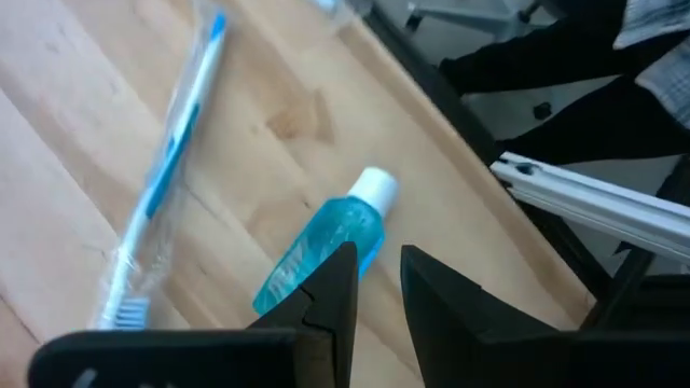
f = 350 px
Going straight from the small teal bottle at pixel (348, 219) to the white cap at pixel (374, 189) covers 2.6 cm.
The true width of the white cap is 2.3 cm.
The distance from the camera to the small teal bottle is 16.1 cm.
